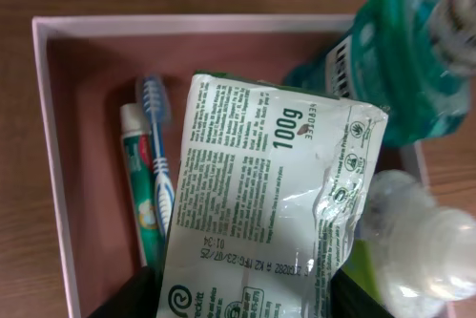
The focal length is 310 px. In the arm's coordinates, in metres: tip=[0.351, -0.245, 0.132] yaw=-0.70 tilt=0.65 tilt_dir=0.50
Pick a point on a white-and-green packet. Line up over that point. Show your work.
White-and-green packet: at (280, 142)
Going straight down, the gripper lands at: (239, 282)
Offset right in the image ~ 0.006 m
Offset up in the image ~ 0.040 m
Image right, in the arm's axes = (cos(yaw), sin(yaw)) = (cos(-0.70), sin(-0.70)) = (0.765, -0.644)
Image up, in the arm's axes = (-sin(yaw), cos(yaw)) = (0.644, 0.765)
Move = offset right * image right + offset up * image up = 0.006 * (0.765, -0.644) + 0.040 * (0.644, 0.765) = (0.030, 0.027) m
Goal = tip + move = (0.351, -0.245) + (0.030, 0.027) = (0.381, -0.218) m
Distance to move = sqrt(0.030**2 + 0.027**2) = 0.040 m
Lined up before the move (within 0.02 m)? 0.040 >= 0.02, so no
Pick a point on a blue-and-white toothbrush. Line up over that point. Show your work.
Blue-and-white toothbrush: at (153, 95)
Going straight down, the gripper lands at: (239, 282)
Offset right in the image ~ -0.032 m
Offset up in the image ~ 0.100 m
Image right, in the arm's axes = (cos(yaw), sin(yaw)) = (cos(-0.70), sin(-0.70)) = (0.765, -0.644)
Image up, in the arm's axes = (-sin(yaw), cos(yaw)) = (0.644, 0.765)
Move = offset right * image right + offset up * image up = -0.032 * (0.765, -0.644) + 0.100 * (0.644, 0.765) = (0.040, 0.097) m
Goal = tip + move = (0.351, -0.245) + (0.040, 0.097) = (0.391, -0.148) m
Distance to move = sqrt(0.040**2 + 0.097**2) = 0.105 m
Lined up before the move (within 0.02 m)? 0.105 >= 0.02, so no
